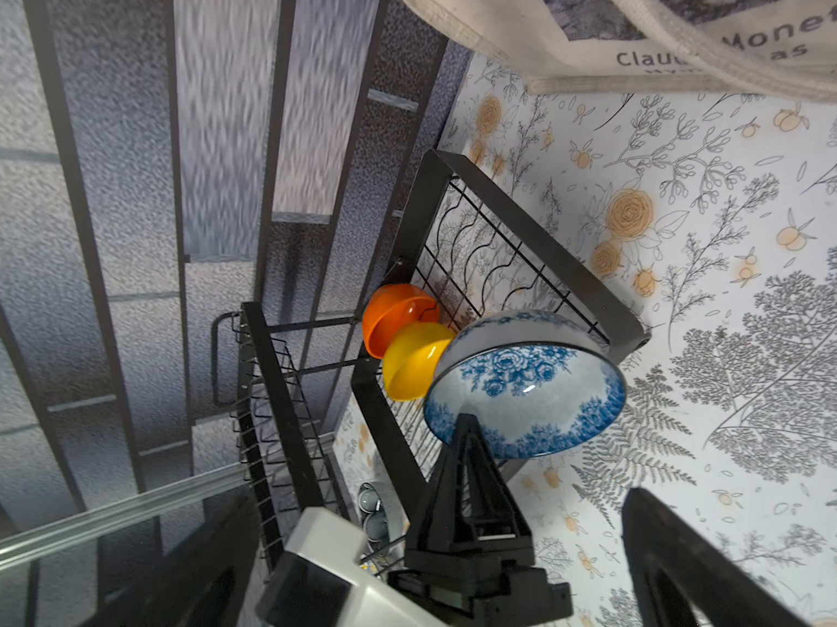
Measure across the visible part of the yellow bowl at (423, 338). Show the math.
Real size ≈ 9.9 cm
Opposite edges: (392, 399), (431, 322)
Size in the image = √((431 - 392)² + (399 - 322)²) = 86 px
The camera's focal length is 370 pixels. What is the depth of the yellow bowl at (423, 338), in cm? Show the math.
Distance = focal length × real size / size in the image = 370 × 9.9 / 86 = 42.6 cm
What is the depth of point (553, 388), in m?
0.263
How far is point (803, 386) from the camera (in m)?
0.239
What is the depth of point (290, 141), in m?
0.445
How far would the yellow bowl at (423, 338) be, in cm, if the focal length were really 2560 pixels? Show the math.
Distance = focal length × real size / size in the image = 2560 × 9.9 / 86 = 294.7 cm
